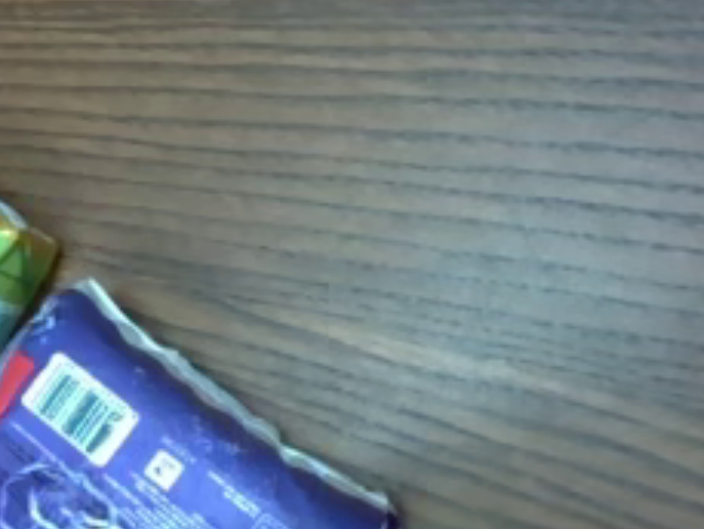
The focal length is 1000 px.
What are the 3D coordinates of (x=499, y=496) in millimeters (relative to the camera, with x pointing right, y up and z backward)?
(43, -72, -319)

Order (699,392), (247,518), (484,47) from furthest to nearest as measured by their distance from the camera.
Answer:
(484,47), (699,392), (247,518)

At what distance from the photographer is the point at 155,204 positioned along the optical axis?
342mm

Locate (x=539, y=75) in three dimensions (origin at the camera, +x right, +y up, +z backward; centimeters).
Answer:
(5.5, 5.8, -33.6)

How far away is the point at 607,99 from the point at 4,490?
21.7 cm

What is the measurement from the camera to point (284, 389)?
1.079 ft

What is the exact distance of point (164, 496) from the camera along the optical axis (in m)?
0.27

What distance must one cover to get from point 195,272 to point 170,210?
0.02 metres

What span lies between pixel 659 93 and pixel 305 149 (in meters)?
0.11

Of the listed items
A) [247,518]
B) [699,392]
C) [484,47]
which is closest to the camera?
[247,518]

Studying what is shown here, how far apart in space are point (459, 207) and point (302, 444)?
90mm

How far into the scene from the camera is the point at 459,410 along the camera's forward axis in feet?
1.06

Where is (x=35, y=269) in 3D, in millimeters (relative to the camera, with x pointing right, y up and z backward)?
(-106, -1, -322)

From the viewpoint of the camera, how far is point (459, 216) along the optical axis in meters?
0.33

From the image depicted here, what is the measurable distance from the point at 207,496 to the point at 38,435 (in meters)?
0.05

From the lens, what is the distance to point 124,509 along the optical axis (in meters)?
0.27

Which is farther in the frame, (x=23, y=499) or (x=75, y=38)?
(x=75, y=38)

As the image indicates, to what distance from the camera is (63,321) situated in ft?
0.95

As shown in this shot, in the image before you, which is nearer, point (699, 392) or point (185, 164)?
point (699, 392)

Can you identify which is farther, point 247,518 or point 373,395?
point 373,395

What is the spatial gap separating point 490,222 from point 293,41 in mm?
89

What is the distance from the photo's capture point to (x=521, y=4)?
0.34m

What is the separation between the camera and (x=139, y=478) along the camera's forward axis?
0.27 metres
